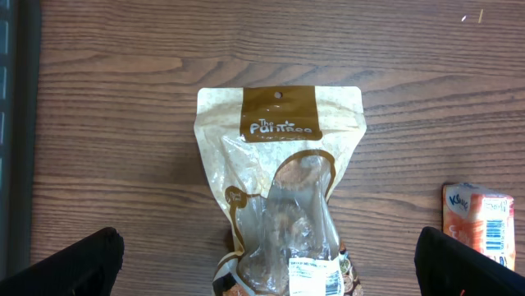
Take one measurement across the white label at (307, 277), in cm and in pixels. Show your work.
Physical span ~ 4.5 cm
Edge pixels: (289, 277), (341, 277)
Span in the image = 341 - 289 = 52 px
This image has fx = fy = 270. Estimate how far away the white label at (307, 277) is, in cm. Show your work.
Depth = focal length * physical span / span in the image = 270 * 4.5 / 52 = 23.4 cm
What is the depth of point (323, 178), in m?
0.233
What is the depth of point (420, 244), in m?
0.079
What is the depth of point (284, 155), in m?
0.227
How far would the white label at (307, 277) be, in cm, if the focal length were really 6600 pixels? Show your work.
Depth = focal length * physical span / span in the image = 6600 * 4.5 / 52 = 571.2 cm
